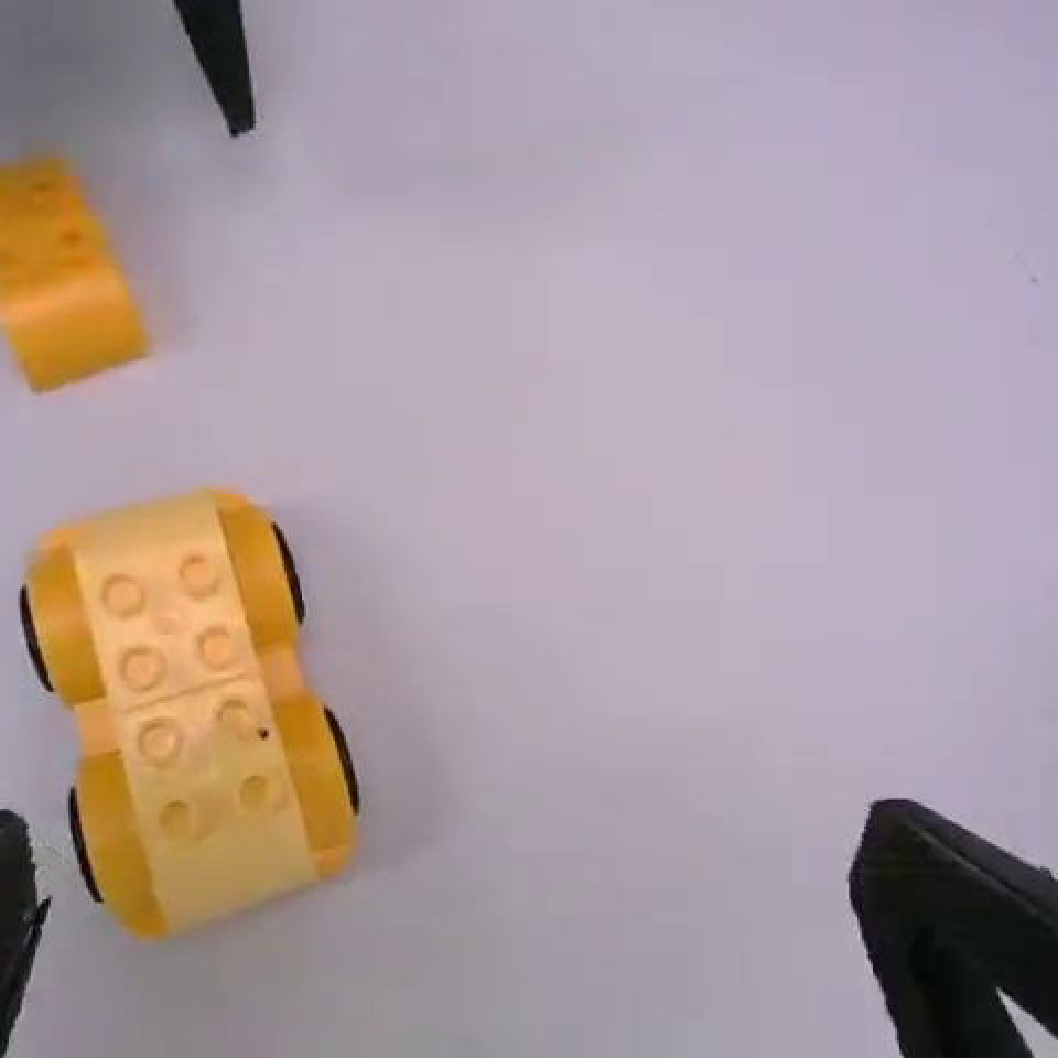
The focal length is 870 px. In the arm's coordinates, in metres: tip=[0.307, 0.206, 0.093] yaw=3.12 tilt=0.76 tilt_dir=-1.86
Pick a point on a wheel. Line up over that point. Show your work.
Wheel: pixel (336, 728)
Spot straight below the gripper: (339, 822)
Offset right in the image ≈ 0.000 m
Offset up in the image ≈ 0.021 m
Image right, in the arm's axes = (cos(yaw), sin(yaw)) = (cos(3.12), sin(3.12)) = (-1.000, 0.022)
Image up, in the arm's axes = (-sin(yaw), cos(yaw)) = (-0.022, -1.000)
Move = offset right × image right + offset up × image up = 0.000 × (-1.000, 0.022) + 0.021 × (-0.022, -1.000) = (0.000, -0.021) m
Goal = tip + move = (0.307, 0.206) + (0.000, -0.021) = (0.307, 0.185) m
Distance to move = √(0.000² + (-0.021)²) = 0.021 m
Lined up before moving (within 0.02 m)? 0.021 ≥ 0.02, so no
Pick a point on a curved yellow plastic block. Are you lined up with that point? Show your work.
Curved yellow plastic block: pixel (47, 270)
Spot straight below the gripper: (339, 822)
Offset right in the image ≈ -0.076 m
Offset up in the image ≈ 0.130 m
Image right, in the arm's axes = (cos(yaw), sin(yaw)) = (cos(3.12), sin(3.12)) = (-1.000, 0.022)
Image up, in the arm's axes = (-sin(yaw), cos(yaw)) = (-0.022, -1.000)
Move = offset right × image right + offset up × image up = -0.076 × (-1.000, 0.022) + 0.130 × (-0.022, -1.000) = (0.073, -0.132) m
Goal = tip + move = (0.307, 0.206) + (0.073, -0.132) = (0.380, 0.074) m
Distance to move = √(0.073² + (-0.132)²) = 0.151 m
Lined up (within 0.02 m)? 0.151 ≥ 0.02, so no
